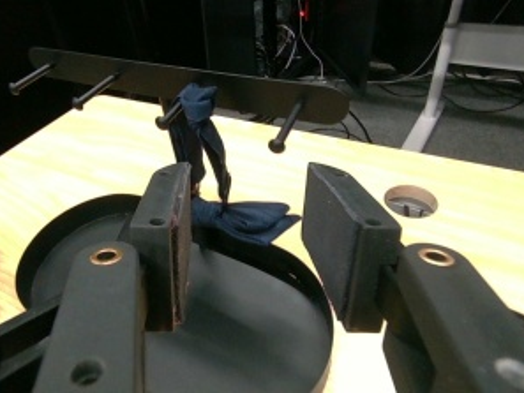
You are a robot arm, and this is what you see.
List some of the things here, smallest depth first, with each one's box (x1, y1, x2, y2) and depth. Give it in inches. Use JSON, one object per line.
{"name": "black hook rack", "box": [268, 99, 303, 153], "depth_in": 7.3}
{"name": "dark blue cloth", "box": [169, 83, 300, 245], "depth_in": 10.1}
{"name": "black hook rack", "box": [9, 63, 55, 95], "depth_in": 11.2}
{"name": "black round tray", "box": [16, 194, 333, 393], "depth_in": 12.1}

